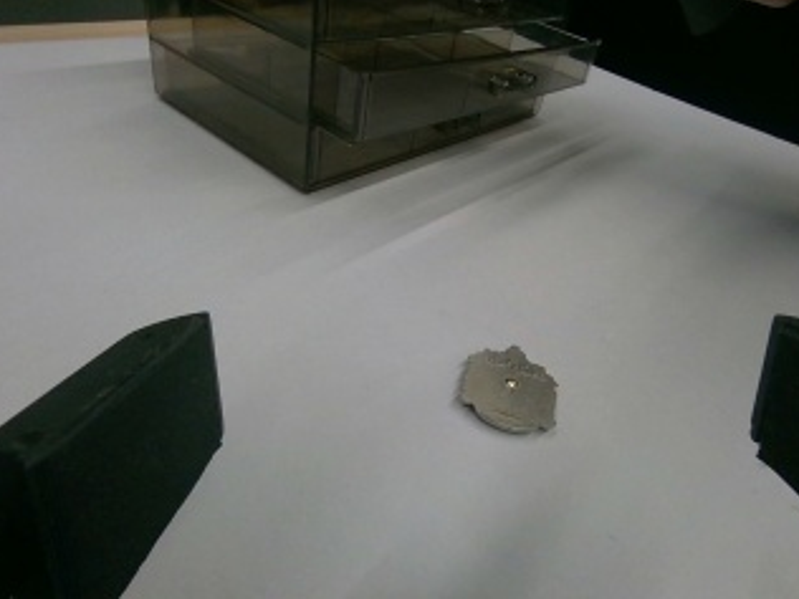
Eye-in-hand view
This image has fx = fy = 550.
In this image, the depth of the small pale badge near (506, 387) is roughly 195 mm.
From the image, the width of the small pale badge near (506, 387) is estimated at 35 mm.
